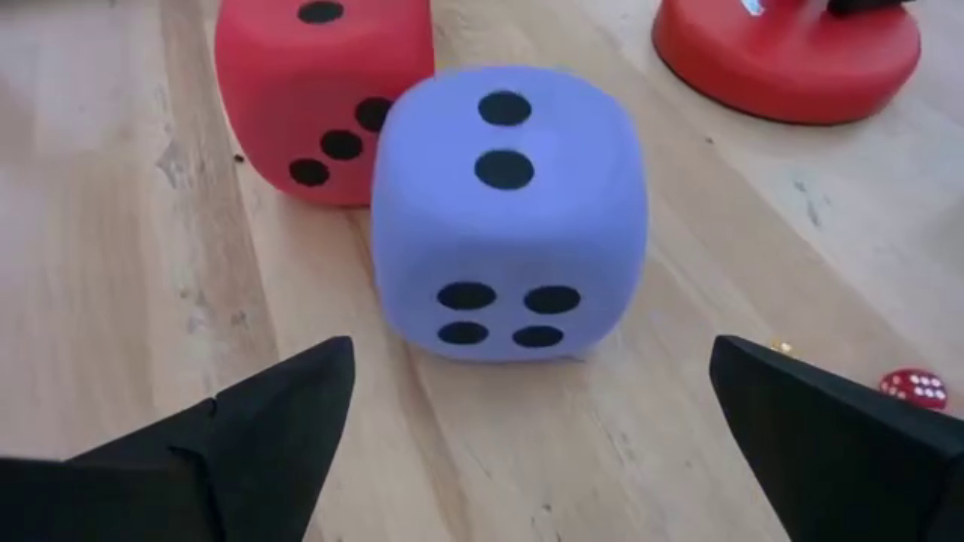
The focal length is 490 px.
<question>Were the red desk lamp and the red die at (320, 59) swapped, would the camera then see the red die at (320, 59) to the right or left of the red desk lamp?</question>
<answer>right</answer>
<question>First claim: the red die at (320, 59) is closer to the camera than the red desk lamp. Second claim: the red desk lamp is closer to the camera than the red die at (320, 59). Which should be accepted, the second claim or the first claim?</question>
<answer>the first claim</answer>
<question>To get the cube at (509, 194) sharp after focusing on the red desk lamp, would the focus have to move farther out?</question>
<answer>no</answer>
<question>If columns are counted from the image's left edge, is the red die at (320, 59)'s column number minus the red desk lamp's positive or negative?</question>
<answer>negative</answer>
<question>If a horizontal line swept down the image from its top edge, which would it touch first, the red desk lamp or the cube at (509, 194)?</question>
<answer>the red desk lamp</answer>
